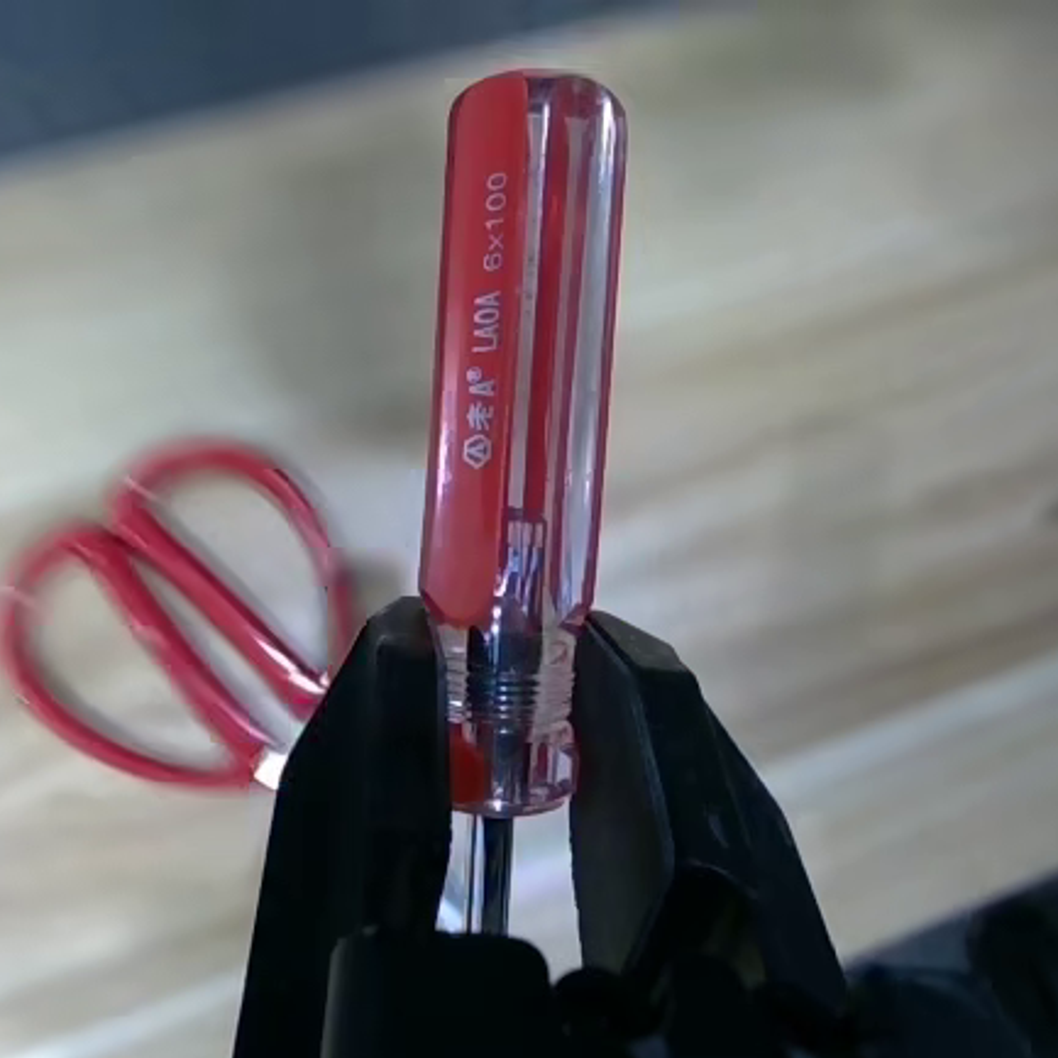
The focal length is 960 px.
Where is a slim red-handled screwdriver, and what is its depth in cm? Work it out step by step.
Position in the image: (533, 172)
Endpoints: (428, 495), (598, 506)
Apparent size = √((598 - 428)² + (506 - 495)²) = 170 px
Physical size ≈ 2.2 cm
Distance = focal length · physical size / apparent size = 960 · 2.2 / 170 = 12.4 cm
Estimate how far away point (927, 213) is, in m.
0.291
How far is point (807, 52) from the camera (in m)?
0.306
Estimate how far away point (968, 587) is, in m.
0.260
